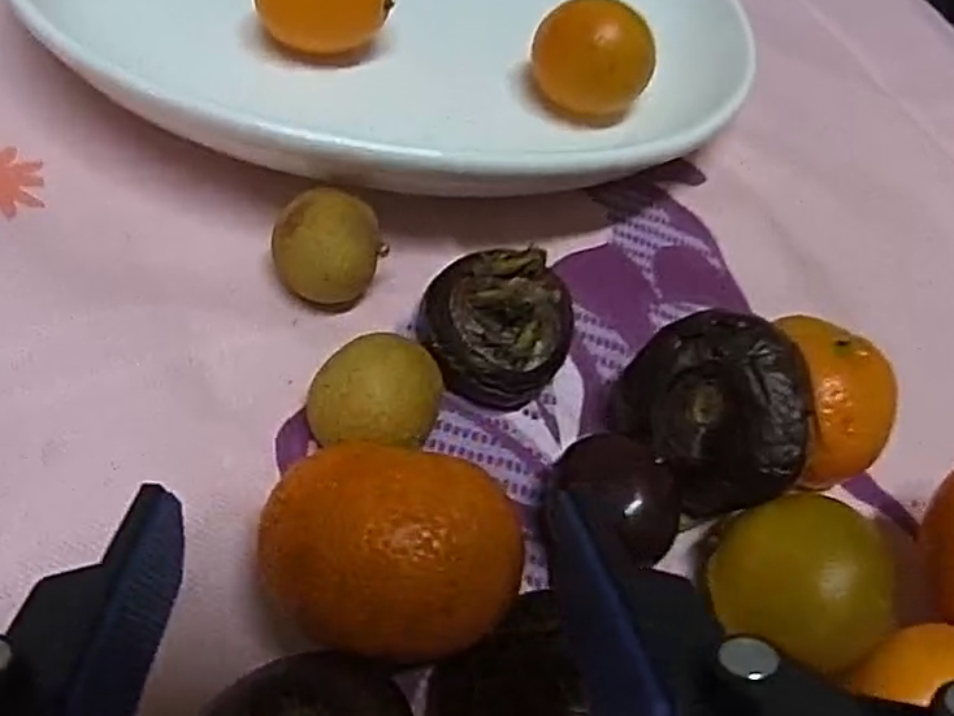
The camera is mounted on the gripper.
After a horizontal flip (left swapped with right), which half of the image would the longan be in, left or right? Right
If each object's y is its pixel distance from the top edge of the image, which is nearer zero, the longan or the tangerine @ (390, 547)? The longan
